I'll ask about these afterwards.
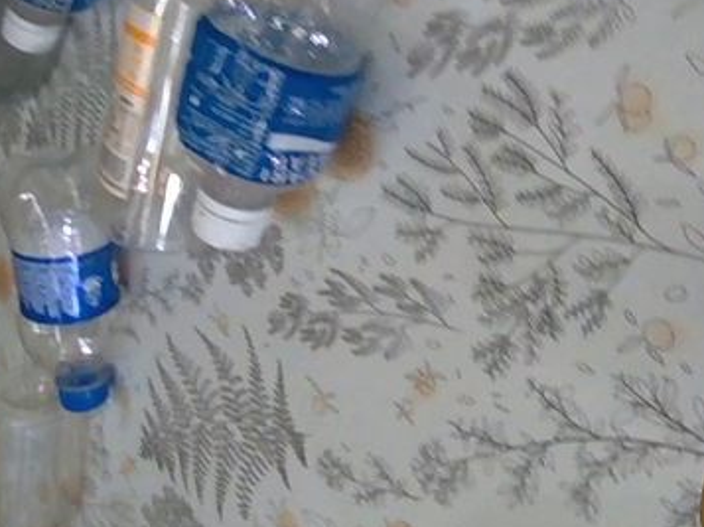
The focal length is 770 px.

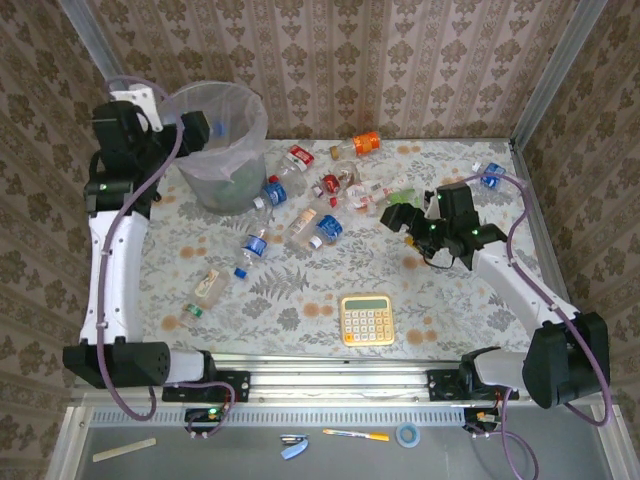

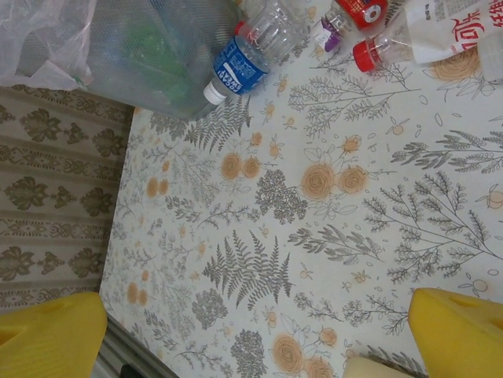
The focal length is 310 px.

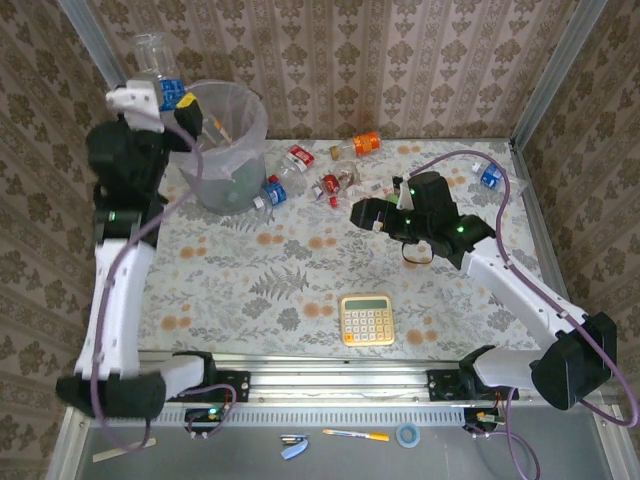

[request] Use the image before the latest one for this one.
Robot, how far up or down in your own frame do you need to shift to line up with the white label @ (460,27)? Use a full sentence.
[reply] In the end effector frame, the vertical misalignment between the approach axis and the white label @ (460,27) is 0.086m up.
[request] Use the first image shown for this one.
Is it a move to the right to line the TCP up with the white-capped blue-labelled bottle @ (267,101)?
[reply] No.
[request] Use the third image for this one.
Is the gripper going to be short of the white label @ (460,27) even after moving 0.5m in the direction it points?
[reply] No.
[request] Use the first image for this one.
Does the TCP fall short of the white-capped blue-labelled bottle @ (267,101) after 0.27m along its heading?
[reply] No.
